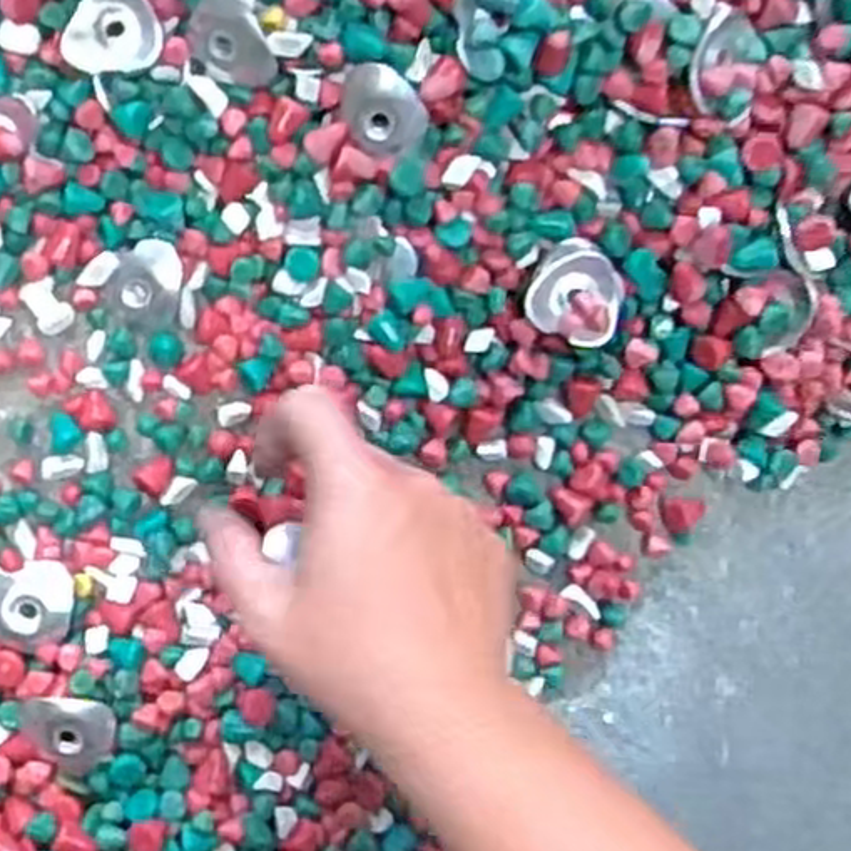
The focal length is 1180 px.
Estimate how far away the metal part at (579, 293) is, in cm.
45.2
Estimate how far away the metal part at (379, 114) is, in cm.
42.9
